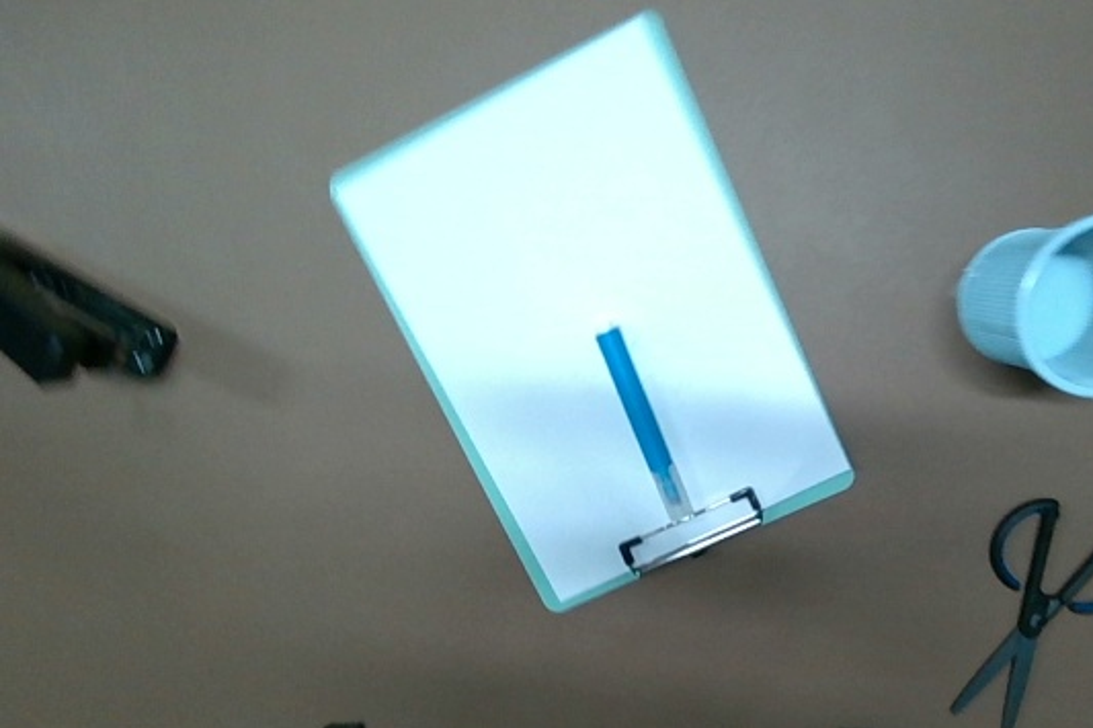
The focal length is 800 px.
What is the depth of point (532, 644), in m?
0.55
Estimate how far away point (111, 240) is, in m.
0.50
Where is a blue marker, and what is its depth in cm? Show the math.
Location: (640, 415)
Edge pixels: (606, 330), (682, 518)
Apparent size = sqrt((682 - 606)^2 + (518 - 330)^2) = 203 px
Actual size ≈ 13.0 cm
Distance from the camera = focal length * actual size / apparent size = 800 * 13.0 / 203 = 51.2 cm
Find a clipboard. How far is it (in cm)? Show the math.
Location: (562, 212)
Edge pixels: (430, 387), (756, 246)
Apparent size = sqrt((756 - 430)^2 + (387 - 246)^2) = 355 px
Actual size ≈ 22.4 cm
Distance from the camera = focal length * actual size / apparent size = 800 * 22.4 / 355 = 50.5 cm
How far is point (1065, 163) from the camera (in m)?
0.47
